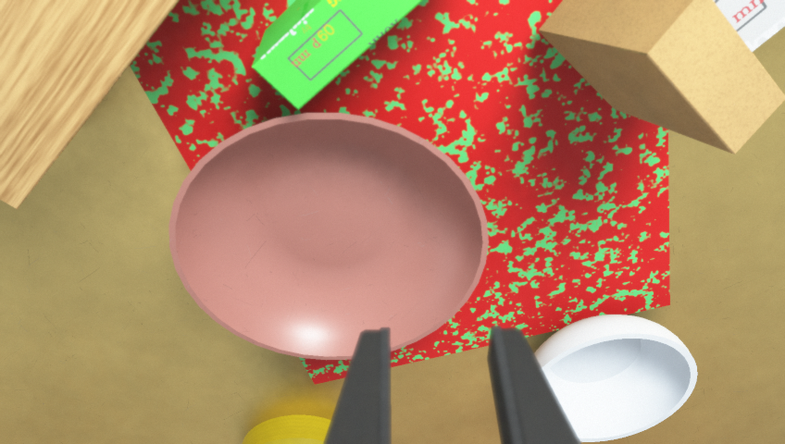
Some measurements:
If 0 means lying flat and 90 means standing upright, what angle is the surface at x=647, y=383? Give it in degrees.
51

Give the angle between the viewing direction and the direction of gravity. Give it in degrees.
37

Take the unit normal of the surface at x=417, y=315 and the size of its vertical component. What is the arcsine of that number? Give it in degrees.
37

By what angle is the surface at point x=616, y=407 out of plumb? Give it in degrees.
31

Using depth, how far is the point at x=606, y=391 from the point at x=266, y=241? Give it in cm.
25.8

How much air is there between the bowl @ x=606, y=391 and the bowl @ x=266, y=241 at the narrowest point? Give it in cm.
7.1

